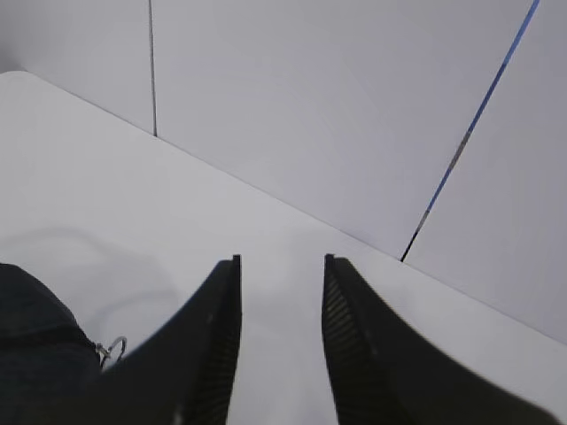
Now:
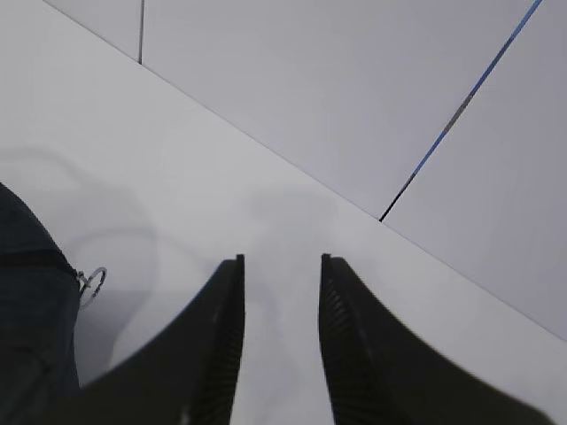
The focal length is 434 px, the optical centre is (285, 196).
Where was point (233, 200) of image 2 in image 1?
[251, 256]
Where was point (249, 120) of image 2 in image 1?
[261, 176]
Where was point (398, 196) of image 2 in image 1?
[414, 234]
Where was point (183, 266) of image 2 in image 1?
hidden
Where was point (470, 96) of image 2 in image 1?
[469, 131]
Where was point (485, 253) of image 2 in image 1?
[513, 285]
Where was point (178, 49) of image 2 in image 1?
[189, 118]
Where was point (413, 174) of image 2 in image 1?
[426, 212]
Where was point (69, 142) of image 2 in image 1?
[93, 217]
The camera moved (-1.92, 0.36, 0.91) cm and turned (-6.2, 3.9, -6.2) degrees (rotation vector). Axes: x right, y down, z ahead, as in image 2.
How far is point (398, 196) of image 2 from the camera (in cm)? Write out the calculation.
Same point in image 1: (414, 234)
Lens distortion: small
Corrected for the turn = (414, 234) rotated by (6.2, -3.9, 6.2) degrees = (380, 199)
Shift in x = 380 - 398 = -18 px
Pixels from centre = 380 - 285 = 95 px
Depth = (focal length × move right - pixels from centre × move ahead) / shift = (434 × (-1.92) - 95 × 0.91) / (-18) = (-833.28 - 86.45) / (-18) = -919.73 / (-18) = 51.1 cm
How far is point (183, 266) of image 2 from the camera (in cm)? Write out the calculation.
Same point in image 1: hidden, so can't triangulate
Depth by eye ≈ 42.3 cm
